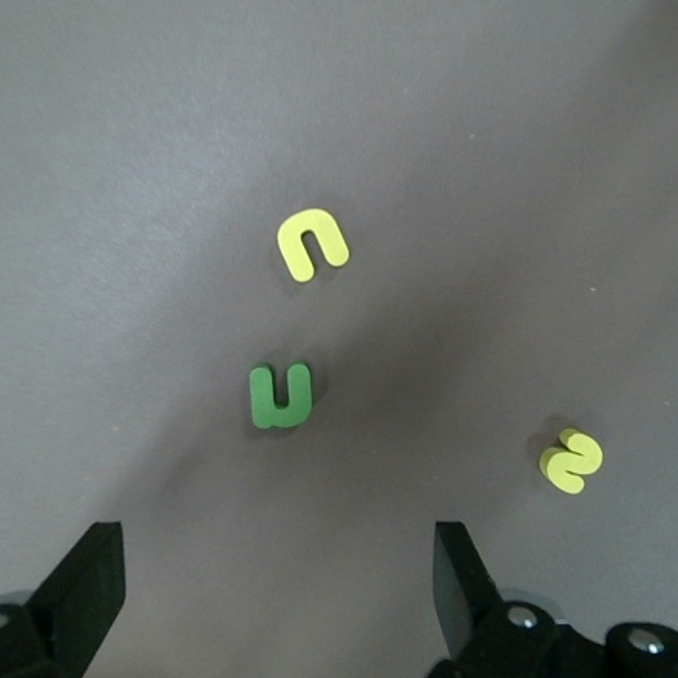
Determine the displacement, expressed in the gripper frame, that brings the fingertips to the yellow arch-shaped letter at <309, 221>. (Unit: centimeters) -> 0.8 centimeters right, 9.1 centimeters up, 6.8 centimeters forward
